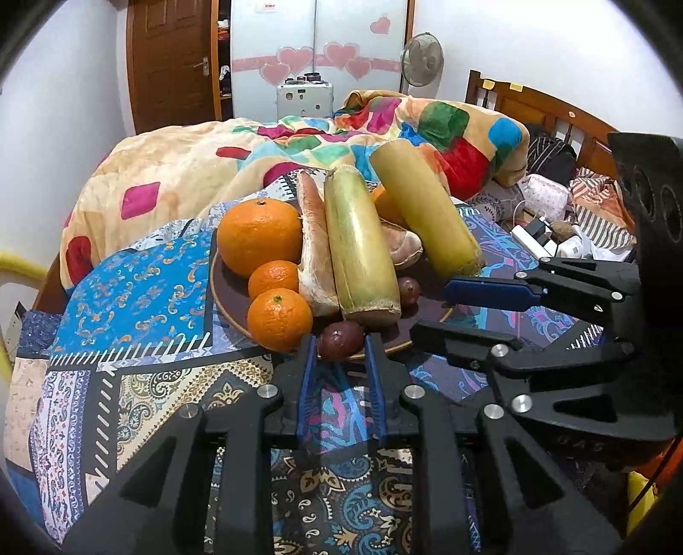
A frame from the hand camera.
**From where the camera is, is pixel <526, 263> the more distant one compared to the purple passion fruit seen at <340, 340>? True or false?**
True

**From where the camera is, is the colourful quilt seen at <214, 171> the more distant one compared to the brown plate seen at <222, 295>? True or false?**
True

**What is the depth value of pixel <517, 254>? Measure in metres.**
0.236m

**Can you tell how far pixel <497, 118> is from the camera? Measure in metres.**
0.489m

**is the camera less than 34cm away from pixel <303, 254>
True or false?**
True

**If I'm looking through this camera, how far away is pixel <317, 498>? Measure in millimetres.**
91mm

